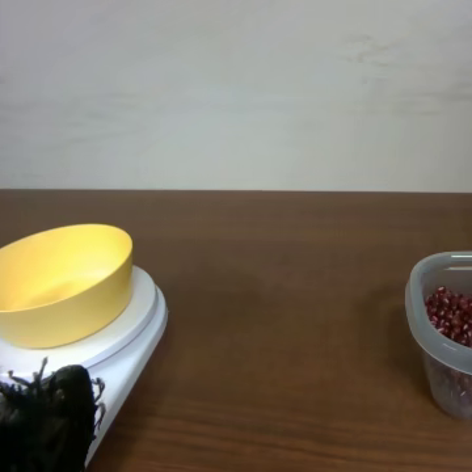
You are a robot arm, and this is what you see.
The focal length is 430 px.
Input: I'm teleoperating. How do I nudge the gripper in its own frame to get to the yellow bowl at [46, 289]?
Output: left by 0.220 meters, then down by 0.122 meters, then forward by 0.238 meters
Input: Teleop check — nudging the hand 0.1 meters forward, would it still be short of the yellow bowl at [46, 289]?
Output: yes
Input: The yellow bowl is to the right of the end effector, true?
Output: no
